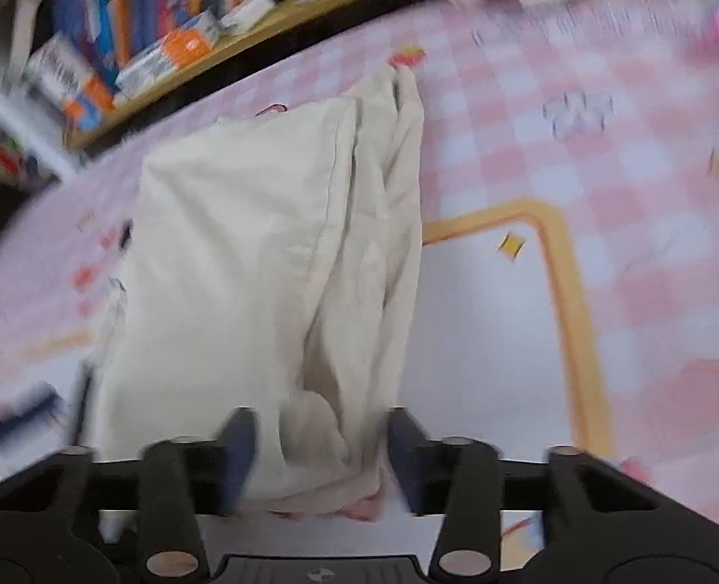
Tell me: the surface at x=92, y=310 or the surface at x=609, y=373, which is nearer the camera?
surface at x=609, y=373
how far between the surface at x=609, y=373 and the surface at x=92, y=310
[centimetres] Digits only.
40.0
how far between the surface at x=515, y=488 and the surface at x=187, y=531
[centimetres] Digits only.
5.7
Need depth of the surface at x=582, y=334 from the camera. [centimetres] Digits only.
19.6
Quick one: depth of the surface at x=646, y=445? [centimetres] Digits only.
15.8
